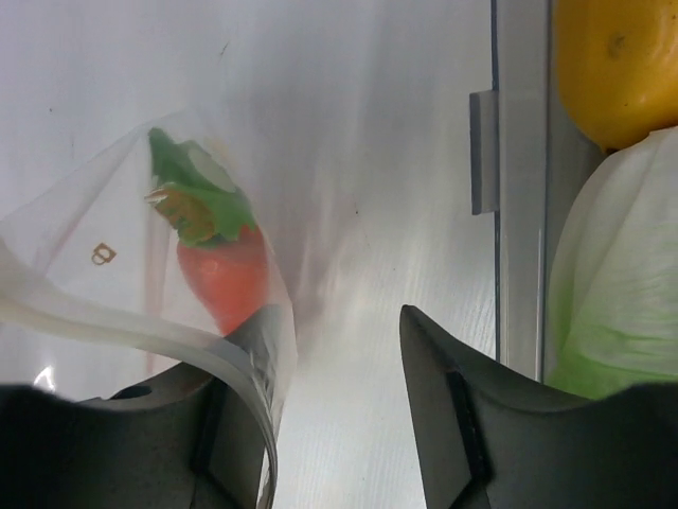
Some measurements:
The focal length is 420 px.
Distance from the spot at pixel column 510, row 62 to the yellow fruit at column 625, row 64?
Roughly 72 mm.
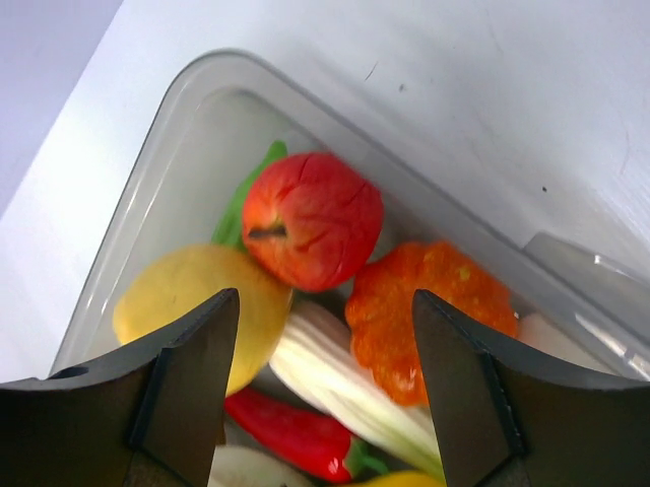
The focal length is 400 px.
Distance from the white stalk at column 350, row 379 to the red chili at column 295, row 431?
Roughly 59 mm.
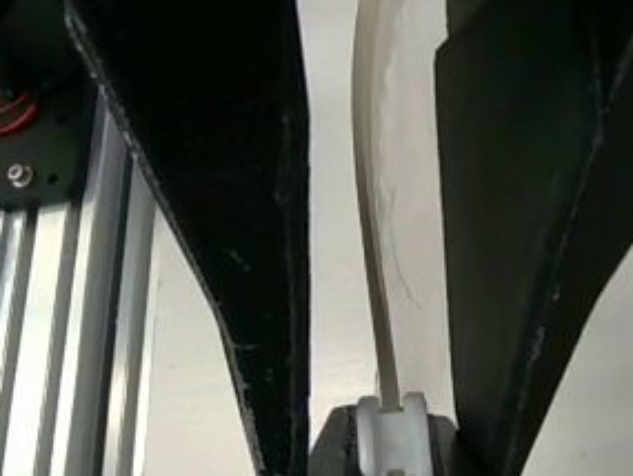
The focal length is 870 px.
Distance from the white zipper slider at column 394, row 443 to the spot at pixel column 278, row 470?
Roughly 16 mm.
